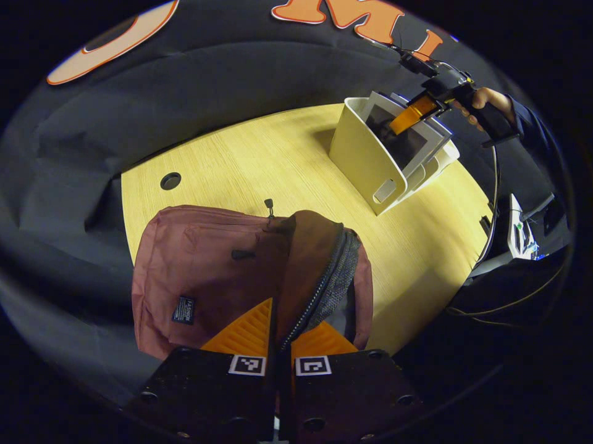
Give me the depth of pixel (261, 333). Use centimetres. 9.2 centimetres
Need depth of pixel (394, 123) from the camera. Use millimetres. 286 millimetres
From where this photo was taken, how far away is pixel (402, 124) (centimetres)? 27.4 centimetres
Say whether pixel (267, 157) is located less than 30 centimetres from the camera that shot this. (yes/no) no
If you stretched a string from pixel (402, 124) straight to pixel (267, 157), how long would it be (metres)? 0.325 metres
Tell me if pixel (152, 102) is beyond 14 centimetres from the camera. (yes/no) yes
